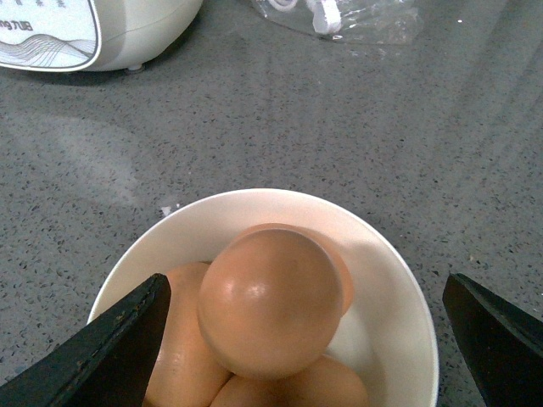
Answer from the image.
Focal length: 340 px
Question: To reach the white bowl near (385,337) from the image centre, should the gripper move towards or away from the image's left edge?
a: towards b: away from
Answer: b

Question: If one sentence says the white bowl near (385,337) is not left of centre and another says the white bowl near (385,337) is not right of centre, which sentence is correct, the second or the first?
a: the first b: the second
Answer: a

